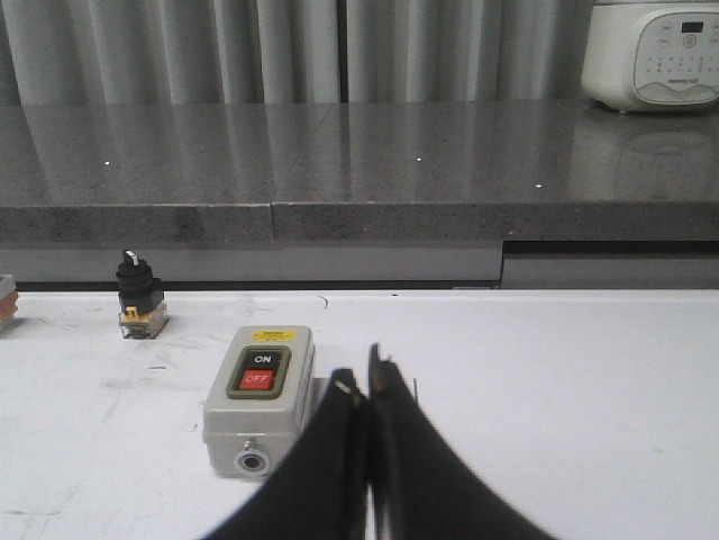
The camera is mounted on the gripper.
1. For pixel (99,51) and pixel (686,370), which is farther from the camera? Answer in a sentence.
Comparing pixel (686,370) and pixel (99,51), the more distant object is pixel (99,51).
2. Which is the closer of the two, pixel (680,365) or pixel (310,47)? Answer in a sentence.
Looking at pixel (680,365) and pixel (310,47), what sits nearer the lens is pixel (680,365).
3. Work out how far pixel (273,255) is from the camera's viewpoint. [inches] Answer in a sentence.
Seen from the camera, pixel (273,255) lies at a depth of 22 inches.
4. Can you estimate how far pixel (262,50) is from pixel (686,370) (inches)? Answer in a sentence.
The distance separating pixel (686,370) and pixel (262,50) is roughly 36 inches.
